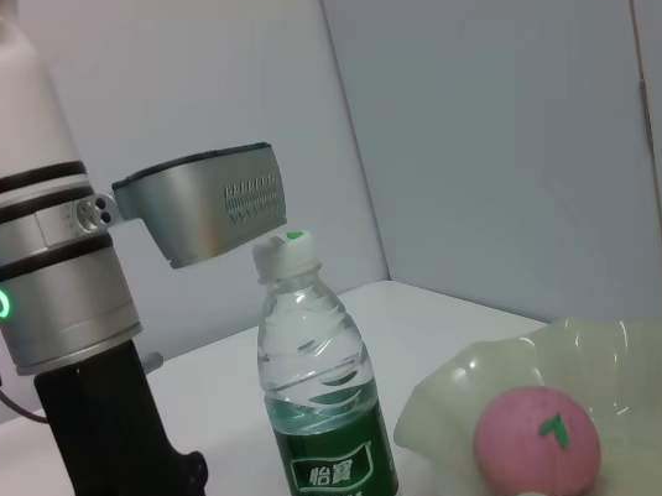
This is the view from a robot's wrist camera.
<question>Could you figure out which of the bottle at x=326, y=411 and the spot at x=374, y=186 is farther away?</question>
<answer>The spot at x=374, y=186.</answer>
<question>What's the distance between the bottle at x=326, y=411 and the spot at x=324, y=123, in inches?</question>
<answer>20.8 in.</answer>
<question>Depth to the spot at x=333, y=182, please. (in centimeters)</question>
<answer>87.4 cm.</answer>
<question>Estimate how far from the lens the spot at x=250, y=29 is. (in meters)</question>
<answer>0.822 m.</answer>
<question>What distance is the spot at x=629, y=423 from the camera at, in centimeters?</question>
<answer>46.3 cm.</answer>
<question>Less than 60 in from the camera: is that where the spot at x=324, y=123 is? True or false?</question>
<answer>True.</answer>
